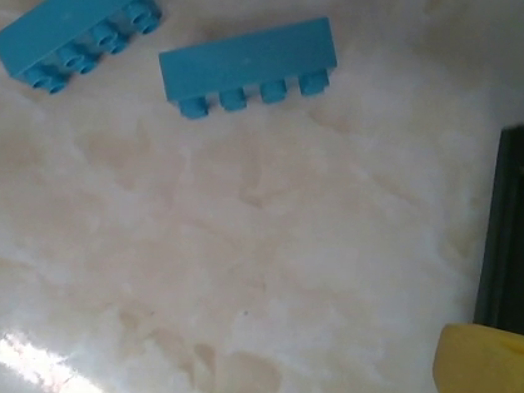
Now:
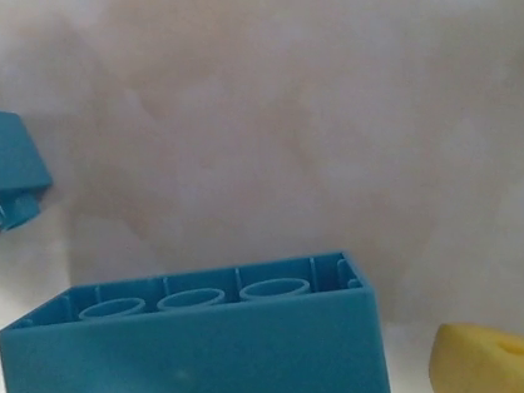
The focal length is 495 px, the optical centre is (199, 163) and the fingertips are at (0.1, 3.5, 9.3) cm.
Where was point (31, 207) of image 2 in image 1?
[155, 20]
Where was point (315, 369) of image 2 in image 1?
[303, 51]
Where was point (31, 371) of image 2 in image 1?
[176, 65]
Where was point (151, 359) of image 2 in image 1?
[231, 55]
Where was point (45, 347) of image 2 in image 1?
[182, 55]
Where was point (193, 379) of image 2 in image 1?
[252, 62]
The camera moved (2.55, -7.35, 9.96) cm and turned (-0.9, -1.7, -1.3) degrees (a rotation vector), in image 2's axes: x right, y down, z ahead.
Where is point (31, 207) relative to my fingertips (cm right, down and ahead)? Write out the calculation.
Same point in image 1: (155, 20)
Lens distortion: small
With the camera's turn undone = (155, 20) rotated by (0.9, 1.7, 1.3) degrees = (173, 11)
Shift in y = 11 - 207 = -196 px
Pixels from centre = 11 - 163 = -152 px
Depth = (focal length · move down - pixels from centre · move ahead) / shift = (495 · (-7.35) - (-152) · 9.96) / (-196) = (-3638.25 - (-1513.92)) / (-196) = -2124.33 / (-196) = 10.8 cm
Right of the camera = (x - centre x) · depth / focal length = (31 - 199) · 10.8 / 495 = -3.7 cm
Down from the camera = (y - centre y) · depth / focal length = (207 - 163) · 10.8 / 495 = 1.0 cm
From the fingertips = (right, down, depth) - fingertips = (-3.7, 1.0, 10.8) - (0.1, 3.5, 9.3) = (-3.8, -2.5, 1.5) cm
Between the fingers? no
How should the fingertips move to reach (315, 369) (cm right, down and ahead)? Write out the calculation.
Same point in image 1: (303, 51)
Lens distortion: small
With the camera's turn undone = (303, 51) rotated by (0.9, 1.7, 1.3) degrees = (321, 45)
Shift in y = 45 - 369 = -324 px
Pixels from centre = 45 - 163 = -118 px
Depth = (focal length · move down - pixels from centre · move ahead) / shift = (495 · (-7.35) - (-118) · 9.96) / (-324) = (-3638.25 - (-1175.28)) / (-324) = -2462.97 / (-324) = 7.6 cm
Right of the camera = (x - centre x) · depth / focal length = (315 - 199) · 7.6 / 495 = 1.8 cm
Down from the camera = (y - centre y) · depth / focal length = (369 - 163) · 7.6 / 495 = 3.2 cm
From the fingertips = (right, down, depth) - fingertips = (1.8, 3.2, 7.6) - (0.1, 3.5, 9.3) = (1.7, -0.3, -1.7) cm
Between the fingers? maybe
